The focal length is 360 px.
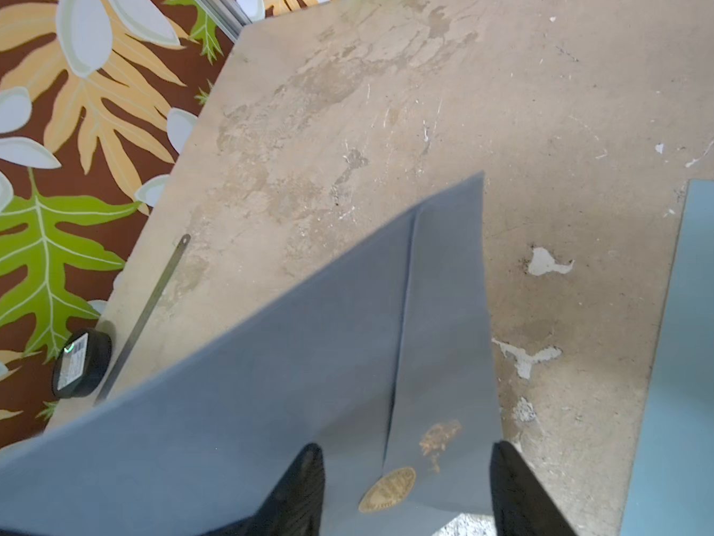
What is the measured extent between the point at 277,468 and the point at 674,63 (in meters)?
0.357

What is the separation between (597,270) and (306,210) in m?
0.288

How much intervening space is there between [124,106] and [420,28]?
1.504 feet

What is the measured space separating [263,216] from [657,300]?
0.387m

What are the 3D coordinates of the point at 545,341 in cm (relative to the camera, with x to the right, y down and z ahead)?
(13.0, 4.7, 23.3)

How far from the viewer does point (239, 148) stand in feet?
1.702

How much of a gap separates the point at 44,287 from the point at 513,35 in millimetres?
658

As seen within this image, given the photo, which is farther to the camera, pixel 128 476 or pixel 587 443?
pixel 587 443

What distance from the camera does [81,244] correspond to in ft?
1.874

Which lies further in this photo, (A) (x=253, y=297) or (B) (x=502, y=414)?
(A) (x=253, y=297)

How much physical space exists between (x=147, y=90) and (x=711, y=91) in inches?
27.91

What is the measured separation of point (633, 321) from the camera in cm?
20.9

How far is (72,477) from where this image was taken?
7.6cm

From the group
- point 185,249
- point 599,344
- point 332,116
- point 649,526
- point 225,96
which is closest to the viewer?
point 649,526

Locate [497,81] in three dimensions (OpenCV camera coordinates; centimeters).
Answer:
(13.5, -16.6, 32.4)

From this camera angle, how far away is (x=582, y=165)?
0.256 metres

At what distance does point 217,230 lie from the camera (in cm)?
48.0

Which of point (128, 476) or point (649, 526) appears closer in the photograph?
point (128, 476)

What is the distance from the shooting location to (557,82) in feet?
0.950

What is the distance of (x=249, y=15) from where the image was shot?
664 millimetres

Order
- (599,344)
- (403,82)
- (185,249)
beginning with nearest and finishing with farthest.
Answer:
(599,344), (403,82), (185,249)

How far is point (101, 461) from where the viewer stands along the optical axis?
76mm

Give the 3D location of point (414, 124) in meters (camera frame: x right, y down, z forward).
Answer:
(0.060, -0.138, 0.362)
